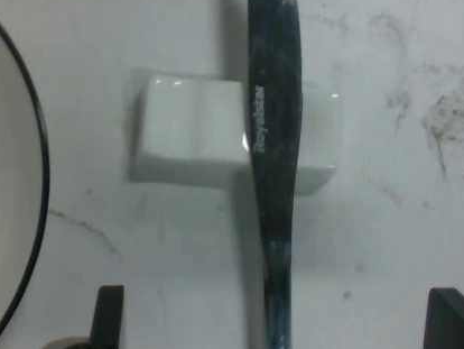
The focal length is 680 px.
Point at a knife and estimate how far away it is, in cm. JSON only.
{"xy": [275, 45], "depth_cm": 23.2}
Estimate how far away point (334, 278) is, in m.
0.240
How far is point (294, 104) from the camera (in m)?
0.229
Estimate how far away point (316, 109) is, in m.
0.234
